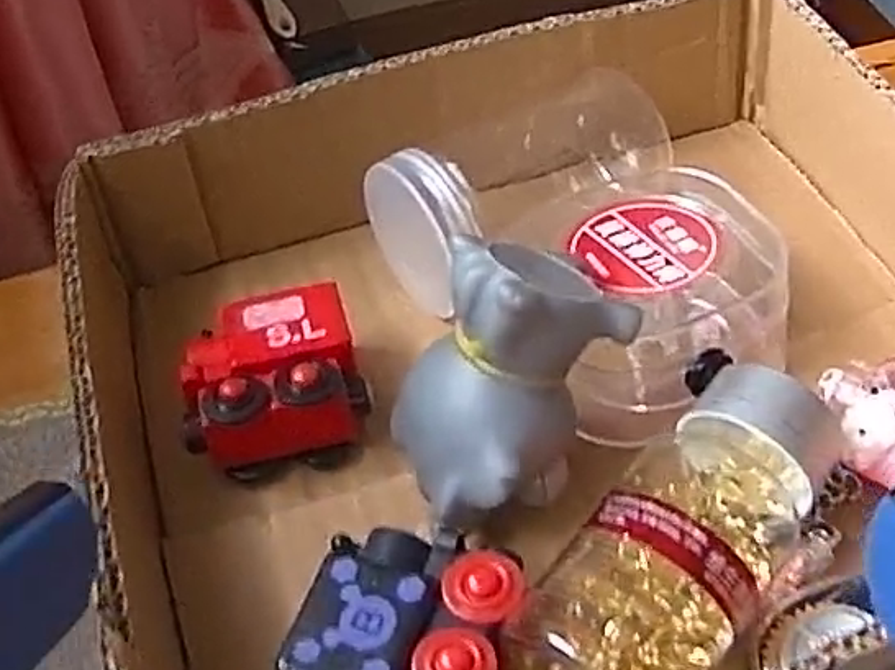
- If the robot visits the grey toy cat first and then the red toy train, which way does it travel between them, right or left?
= left
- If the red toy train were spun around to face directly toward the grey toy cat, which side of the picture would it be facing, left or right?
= right
